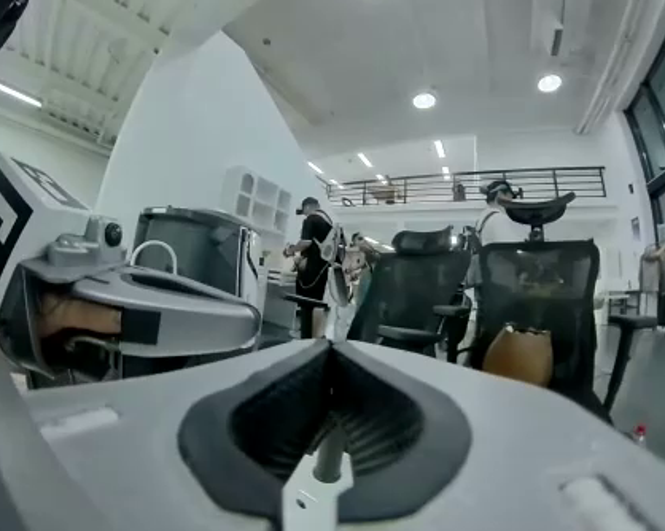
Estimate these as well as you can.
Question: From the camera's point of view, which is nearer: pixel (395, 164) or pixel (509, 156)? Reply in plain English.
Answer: Pixel (509, 156), it seems.

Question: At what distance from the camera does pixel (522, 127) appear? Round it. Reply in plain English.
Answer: Its depth is about 435 centimetres.

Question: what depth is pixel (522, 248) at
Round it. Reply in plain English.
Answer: That's 95 centimetres.

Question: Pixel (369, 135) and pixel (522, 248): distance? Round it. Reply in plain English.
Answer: ~674 centimetres

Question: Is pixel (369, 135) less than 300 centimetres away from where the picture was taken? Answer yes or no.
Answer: no

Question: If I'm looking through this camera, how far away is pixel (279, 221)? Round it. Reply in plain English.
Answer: 326 centimetres from the camera.

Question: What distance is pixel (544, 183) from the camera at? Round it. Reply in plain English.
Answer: 409 centimetres.

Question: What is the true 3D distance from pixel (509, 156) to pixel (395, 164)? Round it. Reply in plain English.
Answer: ~331 centimetres

